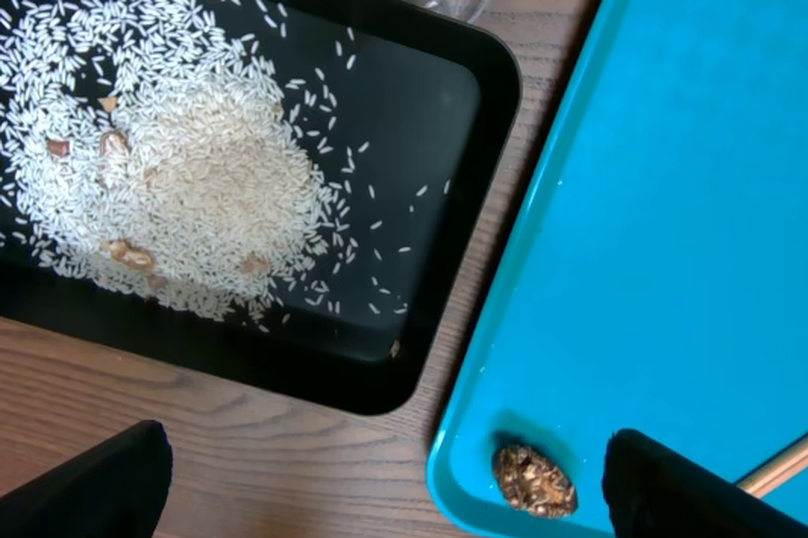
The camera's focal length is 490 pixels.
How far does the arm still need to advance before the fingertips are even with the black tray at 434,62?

18.3 cm.

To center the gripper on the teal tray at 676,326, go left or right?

Right.

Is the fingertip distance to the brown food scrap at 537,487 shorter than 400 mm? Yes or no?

Yes.

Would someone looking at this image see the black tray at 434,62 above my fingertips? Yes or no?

Yes.

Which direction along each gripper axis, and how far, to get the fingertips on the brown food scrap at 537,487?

Right by 8.4 cm, down by 15.7 cm, forward by 12.4 cm.

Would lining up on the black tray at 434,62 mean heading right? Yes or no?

Yes.

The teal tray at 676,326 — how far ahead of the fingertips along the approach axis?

16.3 cm.

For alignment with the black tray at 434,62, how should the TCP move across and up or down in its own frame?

Right by 2.2 cm, up by 5.9 cm.

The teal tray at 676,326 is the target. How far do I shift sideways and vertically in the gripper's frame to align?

Right by 16.2 cm, down by 7.5 cm.

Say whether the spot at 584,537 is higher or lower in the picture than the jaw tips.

Lower.

